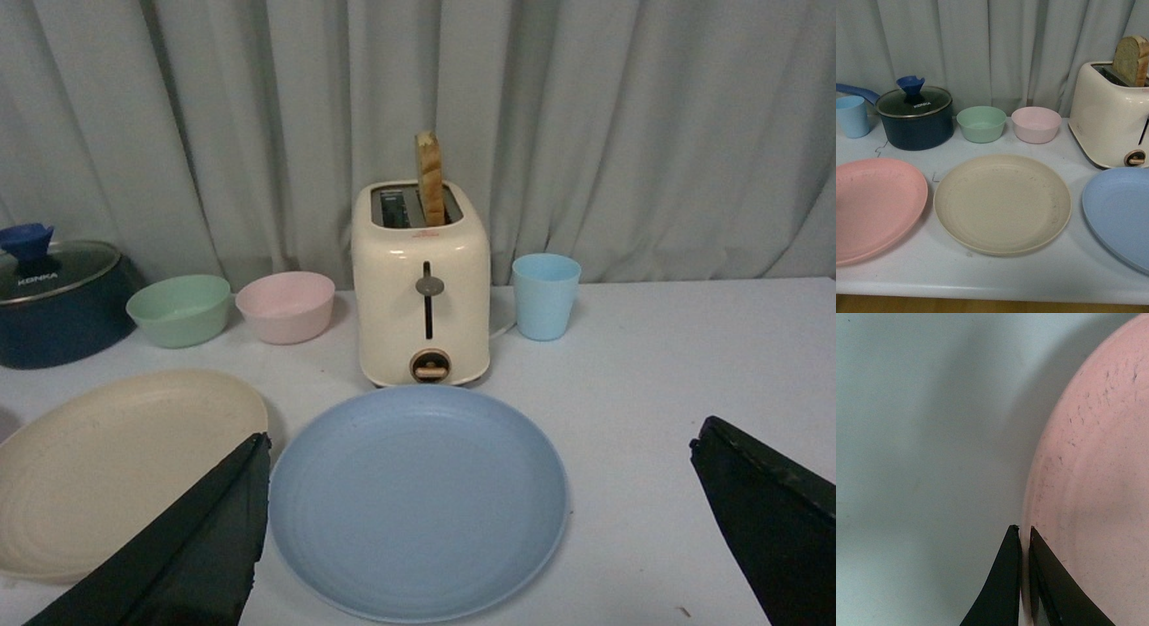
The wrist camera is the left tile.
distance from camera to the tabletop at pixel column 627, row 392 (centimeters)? Roughly 52.9 centimeters.
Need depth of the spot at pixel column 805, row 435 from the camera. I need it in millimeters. Roughly 470 millimeters.
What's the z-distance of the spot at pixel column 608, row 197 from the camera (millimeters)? Roughly 655 millimeters.
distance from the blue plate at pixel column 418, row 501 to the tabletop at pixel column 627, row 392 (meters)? Roughly 0.254 meters.
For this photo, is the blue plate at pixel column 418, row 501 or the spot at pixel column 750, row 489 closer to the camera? The spot at pixel column 750, row 489.
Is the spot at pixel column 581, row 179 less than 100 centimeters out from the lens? Yes.
